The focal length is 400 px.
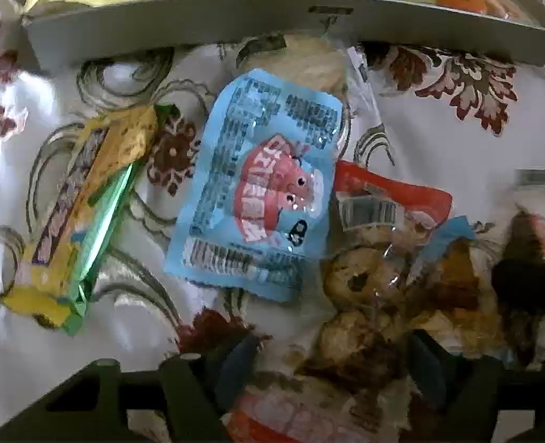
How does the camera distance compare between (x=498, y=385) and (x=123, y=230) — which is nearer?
(x=498, y=385)

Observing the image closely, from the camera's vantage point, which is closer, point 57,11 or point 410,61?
point 57,11

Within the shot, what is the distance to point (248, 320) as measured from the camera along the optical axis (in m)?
0.156

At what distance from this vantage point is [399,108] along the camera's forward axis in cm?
20.6

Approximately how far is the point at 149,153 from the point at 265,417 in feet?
0.405

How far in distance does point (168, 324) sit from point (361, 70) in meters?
0.162

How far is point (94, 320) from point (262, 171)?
0.093 m

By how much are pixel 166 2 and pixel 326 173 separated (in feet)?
0.390

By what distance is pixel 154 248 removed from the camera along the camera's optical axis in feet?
0.506

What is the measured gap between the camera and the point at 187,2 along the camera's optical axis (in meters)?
0.171

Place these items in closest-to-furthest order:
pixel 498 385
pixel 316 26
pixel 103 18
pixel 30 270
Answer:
pixel 498 385, pixel 30 270, pixel 103 18, pixel 316 26

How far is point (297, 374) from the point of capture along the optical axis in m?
0.145

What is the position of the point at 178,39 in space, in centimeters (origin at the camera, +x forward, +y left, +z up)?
(19.4, 5.4, 9.9)

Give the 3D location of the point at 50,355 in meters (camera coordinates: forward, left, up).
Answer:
(0.137, 0.095, -0.053)

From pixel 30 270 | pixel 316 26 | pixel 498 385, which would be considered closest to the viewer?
pixel 498 385

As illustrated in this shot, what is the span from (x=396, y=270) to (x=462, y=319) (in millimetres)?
47

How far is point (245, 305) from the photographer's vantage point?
0.158 metres

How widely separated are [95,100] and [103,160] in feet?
0.198

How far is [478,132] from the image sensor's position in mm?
206

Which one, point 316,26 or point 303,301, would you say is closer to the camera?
point 303,301

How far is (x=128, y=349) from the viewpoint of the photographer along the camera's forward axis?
14.3 centimetres

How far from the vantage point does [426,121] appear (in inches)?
8.07

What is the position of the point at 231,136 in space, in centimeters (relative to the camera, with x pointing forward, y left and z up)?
(15.8, 1.7, 3.5)
